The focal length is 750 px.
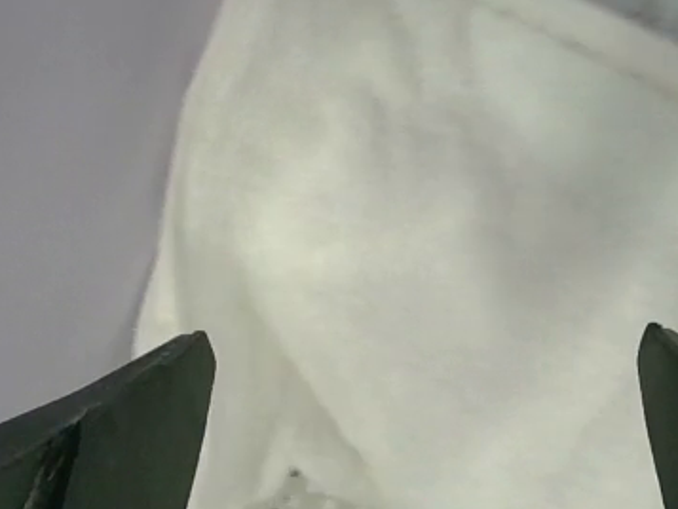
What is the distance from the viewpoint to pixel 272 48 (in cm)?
26.8

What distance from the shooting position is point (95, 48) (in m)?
0.234

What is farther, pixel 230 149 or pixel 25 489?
pixel 230 149

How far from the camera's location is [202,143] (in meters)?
0.285

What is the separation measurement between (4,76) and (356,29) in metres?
0.109

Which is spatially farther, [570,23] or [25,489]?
[570,23]

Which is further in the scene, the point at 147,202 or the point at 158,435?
the point at 147,202

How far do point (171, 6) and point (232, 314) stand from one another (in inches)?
4.52

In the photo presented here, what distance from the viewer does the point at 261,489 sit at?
32.0cm

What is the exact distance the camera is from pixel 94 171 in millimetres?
263

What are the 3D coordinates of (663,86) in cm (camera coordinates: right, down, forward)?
(9.5, -4.9, 20.7)

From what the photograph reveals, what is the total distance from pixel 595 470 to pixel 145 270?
0.626ft

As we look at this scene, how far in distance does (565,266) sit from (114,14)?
0.159 metres

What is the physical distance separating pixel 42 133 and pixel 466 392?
15.9cm

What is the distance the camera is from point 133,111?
261 millimetres

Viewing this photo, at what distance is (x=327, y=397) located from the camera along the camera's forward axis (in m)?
0.290

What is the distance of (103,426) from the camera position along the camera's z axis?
0.105 meters

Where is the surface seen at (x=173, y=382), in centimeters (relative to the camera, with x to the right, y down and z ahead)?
(-2.8, 2.2, 13.1)

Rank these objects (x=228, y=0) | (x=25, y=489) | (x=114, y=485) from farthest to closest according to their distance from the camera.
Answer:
(x=228, y=0) → (x=114, y=485) → (x=25, y=489)

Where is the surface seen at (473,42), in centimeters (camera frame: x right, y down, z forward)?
(4.4, -6.9, 24.0)

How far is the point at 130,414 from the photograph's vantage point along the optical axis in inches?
4.46

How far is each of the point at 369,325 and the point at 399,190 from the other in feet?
0.166

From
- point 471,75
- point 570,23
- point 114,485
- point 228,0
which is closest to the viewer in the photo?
point 114,485
